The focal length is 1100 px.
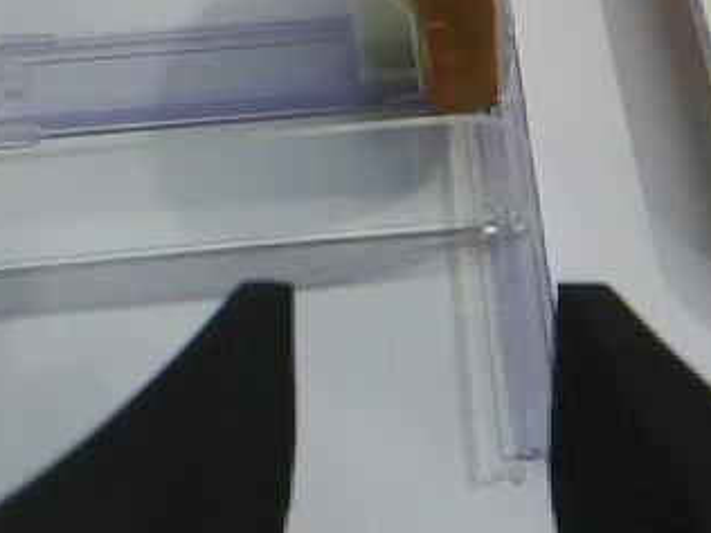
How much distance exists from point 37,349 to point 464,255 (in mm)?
119

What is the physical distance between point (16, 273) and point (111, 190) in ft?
0.114

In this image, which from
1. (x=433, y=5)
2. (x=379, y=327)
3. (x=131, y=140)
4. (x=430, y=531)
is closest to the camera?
(x=433, y=5)

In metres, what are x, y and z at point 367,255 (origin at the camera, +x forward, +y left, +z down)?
(0.314, -0.004, -0.003)

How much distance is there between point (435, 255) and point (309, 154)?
0.168 feet

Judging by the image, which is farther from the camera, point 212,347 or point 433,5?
point 433,5

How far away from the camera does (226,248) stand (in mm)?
320

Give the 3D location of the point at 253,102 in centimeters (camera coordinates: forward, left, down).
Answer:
(34.1, 3.2, -5.1)

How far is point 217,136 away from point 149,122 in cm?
2.2

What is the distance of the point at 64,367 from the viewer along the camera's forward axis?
0.310 metres

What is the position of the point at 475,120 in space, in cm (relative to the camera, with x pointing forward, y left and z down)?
(31.9, -3.5, -4.2)

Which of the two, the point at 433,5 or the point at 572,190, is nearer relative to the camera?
the point at 433,5

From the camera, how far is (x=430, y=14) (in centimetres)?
25.9

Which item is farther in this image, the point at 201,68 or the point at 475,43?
the point at 201,68

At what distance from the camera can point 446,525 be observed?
0.919 feet

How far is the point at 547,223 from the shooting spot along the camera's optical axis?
1.024ft

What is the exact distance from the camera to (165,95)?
13.61 inches

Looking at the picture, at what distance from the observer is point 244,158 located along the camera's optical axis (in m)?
0.332

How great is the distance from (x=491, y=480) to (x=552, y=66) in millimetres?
129

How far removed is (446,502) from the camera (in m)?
0.282

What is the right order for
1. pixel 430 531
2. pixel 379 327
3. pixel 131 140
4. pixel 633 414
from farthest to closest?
pixel 131 140 → pixel 379 327 → pixel 430 531 → pixel 633 414

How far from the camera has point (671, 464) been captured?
8.2cm

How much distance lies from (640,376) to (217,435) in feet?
0.117
